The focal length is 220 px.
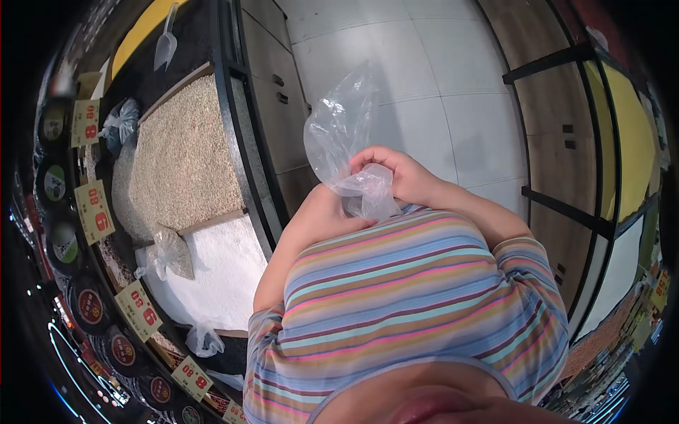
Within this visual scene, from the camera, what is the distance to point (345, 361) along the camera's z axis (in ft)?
0.51

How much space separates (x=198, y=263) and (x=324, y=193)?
51.6 centimetres

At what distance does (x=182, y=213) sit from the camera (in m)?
0.49

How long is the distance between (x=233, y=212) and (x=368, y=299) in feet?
1.44

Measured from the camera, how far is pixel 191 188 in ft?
1.55

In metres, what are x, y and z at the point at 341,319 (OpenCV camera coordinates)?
(-0.002, 0.095, 0.192)

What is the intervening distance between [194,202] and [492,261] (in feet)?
2.12

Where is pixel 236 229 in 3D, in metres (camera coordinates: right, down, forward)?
(-0.285, 0.027, 0.533)

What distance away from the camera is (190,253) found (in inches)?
21.28

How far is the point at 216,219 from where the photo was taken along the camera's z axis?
0.50 m

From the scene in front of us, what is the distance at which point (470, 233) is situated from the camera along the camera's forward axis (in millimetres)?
225

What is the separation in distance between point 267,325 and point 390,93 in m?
1.28

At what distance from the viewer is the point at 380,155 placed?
0.28m

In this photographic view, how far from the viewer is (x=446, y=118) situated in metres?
1.09

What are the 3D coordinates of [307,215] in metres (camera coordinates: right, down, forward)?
(-0.051, -0.006, 0.307)

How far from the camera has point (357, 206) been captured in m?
0.32
